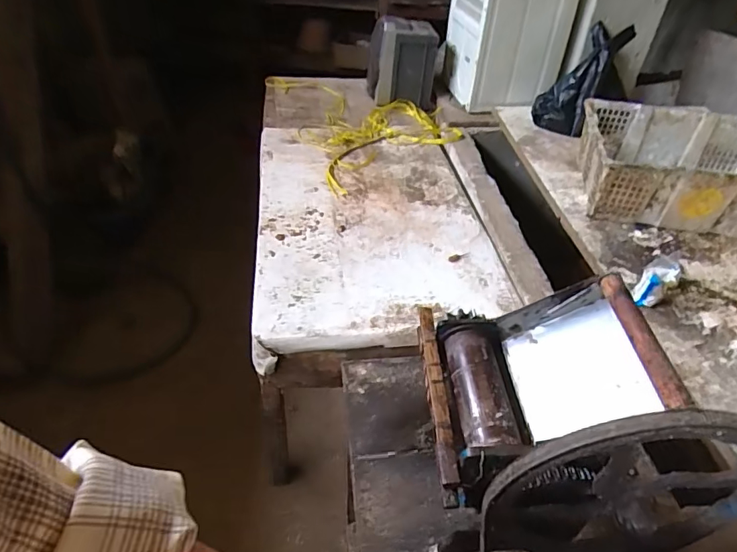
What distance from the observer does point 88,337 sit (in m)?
1.50

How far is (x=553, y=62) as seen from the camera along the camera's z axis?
153.8 cm

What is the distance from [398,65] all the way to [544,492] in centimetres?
149.1

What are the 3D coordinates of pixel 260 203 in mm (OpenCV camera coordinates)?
(-277, -187, 1230)

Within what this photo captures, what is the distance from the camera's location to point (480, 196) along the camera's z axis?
1.27 m

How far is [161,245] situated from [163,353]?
42.2cm

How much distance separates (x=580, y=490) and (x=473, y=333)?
19.2cm

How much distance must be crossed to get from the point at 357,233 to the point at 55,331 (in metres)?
1.03

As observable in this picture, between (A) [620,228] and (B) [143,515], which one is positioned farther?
(A) [620,228]

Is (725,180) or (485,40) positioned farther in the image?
(485,40)

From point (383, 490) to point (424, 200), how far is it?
0.80 metres

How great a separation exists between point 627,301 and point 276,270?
70.9 cm

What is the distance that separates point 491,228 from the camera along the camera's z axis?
1.18m

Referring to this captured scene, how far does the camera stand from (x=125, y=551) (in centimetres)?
24.5

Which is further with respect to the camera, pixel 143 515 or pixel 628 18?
pixel 628 18

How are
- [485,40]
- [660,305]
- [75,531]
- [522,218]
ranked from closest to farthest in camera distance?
[75,531]
[660,305]
[485,40]
[522,218]

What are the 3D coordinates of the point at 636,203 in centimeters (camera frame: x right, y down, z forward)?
(62.0, -16.7, 110.4)

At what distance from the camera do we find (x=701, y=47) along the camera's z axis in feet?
5.47

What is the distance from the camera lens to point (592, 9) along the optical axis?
1.44m

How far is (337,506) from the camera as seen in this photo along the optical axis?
1.24 meters

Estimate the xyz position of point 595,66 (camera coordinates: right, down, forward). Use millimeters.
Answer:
(643, -595, 1356)

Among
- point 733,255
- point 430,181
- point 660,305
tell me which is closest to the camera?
point 660,305

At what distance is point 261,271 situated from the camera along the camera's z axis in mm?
1019
